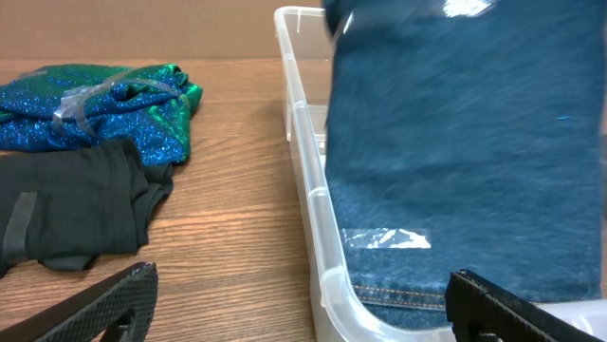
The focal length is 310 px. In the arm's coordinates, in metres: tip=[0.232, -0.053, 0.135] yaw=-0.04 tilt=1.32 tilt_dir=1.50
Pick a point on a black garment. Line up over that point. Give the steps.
Black garment: pixel (100, 193)
Going straight down, the gripper lands: below the picture
Error right in the picture ≈ -0.163 m
Error up in the picture ≈ 0.135 m
Picture right, in the arm's axes = (cos(yaw), sin(yaw)) = (cos(-0.04), sin(-0.04)) = (0.999, -0.040)
Picture up, in the arm's axes = (-sin(yaw), cos(yaw)) = (0.040, 0.999)
Move = error right · picture right + error up · picture up = -0.163 · (0.999, -0.040) + 0.135 · (0.040, 0.999) = (-0.157, 0.141) m
Goal = tip + move = (0.232, -0.053) + (-0.157, 0.141) = (0.075, 0.088) m
Distance to move = √((-0.157)² + 0.141²) = 0.211 m
Already lined up (within 0.02 m)? 0.211 ≥ 0.02, so no
